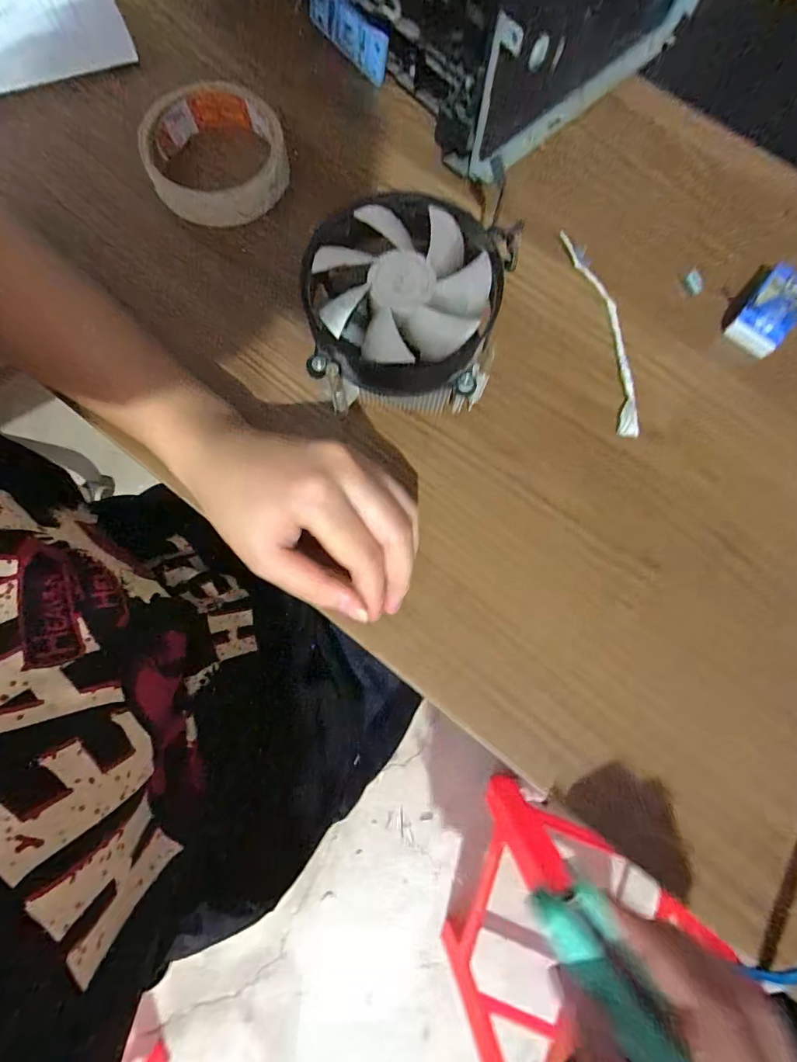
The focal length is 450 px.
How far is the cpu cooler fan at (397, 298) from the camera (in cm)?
24.1
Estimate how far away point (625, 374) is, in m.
0.27
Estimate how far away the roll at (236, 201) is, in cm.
28.7
